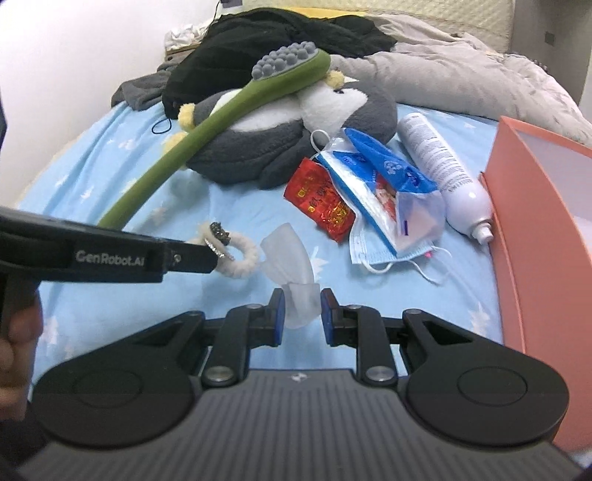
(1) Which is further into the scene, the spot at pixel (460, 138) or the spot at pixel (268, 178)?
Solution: the spot at pixel (460, 138)
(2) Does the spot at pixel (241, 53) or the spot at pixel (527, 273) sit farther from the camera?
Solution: the spot at pixel (241, 53)
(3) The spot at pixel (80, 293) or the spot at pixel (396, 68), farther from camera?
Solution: the spot at pixel (396, 68)
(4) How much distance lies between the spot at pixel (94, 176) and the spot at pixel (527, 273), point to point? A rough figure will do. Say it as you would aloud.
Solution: sixty-six centimetres
